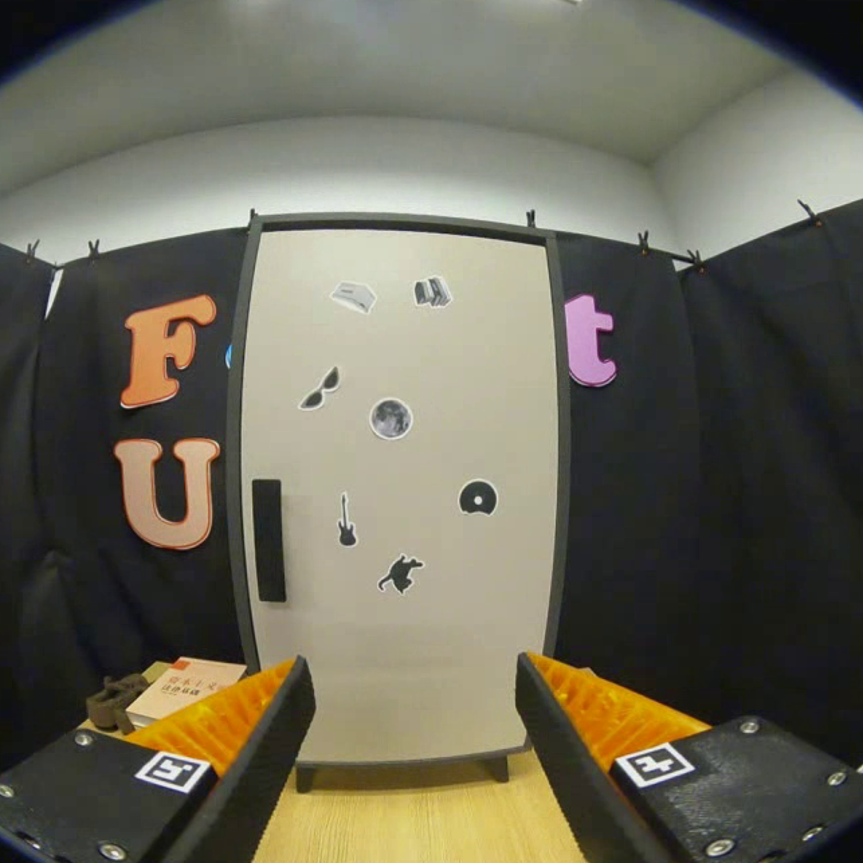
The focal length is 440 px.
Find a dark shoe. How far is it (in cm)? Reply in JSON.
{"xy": [117, 701], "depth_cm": 57.8}
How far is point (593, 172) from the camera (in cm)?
104.7
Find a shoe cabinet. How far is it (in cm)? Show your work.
Location: (399, 651)
Edge pixels: (235, 491), (565, 491)
Span in the image = 565 − 235 = 330 px
True span ≈ 32.4 cm
Depth = focal length × true span / span in the image = 440 × 32.4 / 330 = 43.2 cm
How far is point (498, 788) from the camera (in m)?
0.511
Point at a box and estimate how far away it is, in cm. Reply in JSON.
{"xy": [184, 687], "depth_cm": 61.6}
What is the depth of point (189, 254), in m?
0.914
